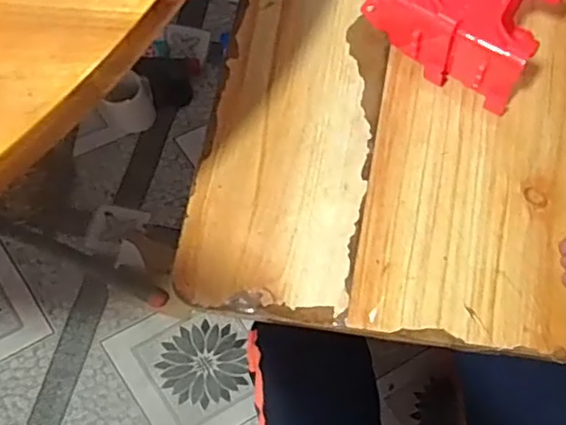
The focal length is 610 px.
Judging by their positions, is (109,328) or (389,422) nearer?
(389,422)

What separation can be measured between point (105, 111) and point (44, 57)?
0.791 metres

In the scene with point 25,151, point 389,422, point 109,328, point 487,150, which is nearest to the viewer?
point 25,151

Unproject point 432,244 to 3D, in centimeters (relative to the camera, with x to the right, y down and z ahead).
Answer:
(11.6, 2.4, 45.4)

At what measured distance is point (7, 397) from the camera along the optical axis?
98.5cm

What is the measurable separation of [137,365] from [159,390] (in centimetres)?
5.2

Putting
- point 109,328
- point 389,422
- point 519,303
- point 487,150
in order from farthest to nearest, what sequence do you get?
point 109,328 → point 389,422 → point 487,150 → point 519,303

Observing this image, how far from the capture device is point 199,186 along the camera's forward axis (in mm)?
492

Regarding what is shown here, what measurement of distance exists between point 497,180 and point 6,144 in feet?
1.095

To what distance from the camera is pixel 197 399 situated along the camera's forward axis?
3.153 feet

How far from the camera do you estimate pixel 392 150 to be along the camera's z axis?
0.483 meters

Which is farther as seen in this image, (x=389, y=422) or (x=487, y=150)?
(x=389, y=422)

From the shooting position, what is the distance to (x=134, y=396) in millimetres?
970

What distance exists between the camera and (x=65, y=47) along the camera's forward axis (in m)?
0.323

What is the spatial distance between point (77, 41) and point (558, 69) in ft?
1.222

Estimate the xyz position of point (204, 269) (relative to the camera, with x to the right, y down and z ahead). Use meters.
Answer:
(-0.055, 0.043, 0.468)

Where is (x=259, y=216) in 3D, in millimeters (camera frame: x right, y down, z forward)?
(-15, 4, 478)

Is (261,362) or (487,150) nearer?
(487,150)

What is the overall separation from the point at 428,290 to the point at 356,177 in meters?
0.106

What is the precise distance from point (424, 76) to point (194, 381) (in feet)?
2.137

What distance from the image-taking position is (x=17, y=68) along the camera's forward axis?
0.321 metres

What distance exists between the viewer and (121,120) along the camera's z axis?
110.0cm

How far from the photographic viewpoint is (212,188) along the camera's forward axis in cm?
49.1
